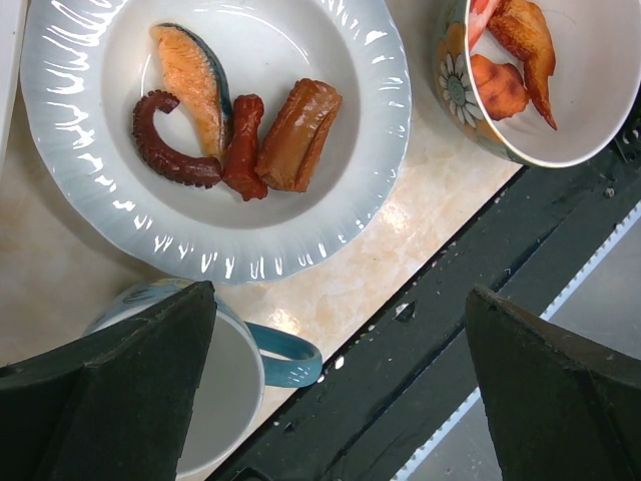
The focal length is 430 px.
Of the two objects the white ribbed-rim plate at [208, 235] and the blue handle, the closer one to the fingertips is the blue handle.
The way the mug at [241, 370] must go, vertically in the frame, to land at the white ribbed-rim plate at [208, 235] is up.
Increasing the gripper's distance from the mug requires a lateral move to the right.
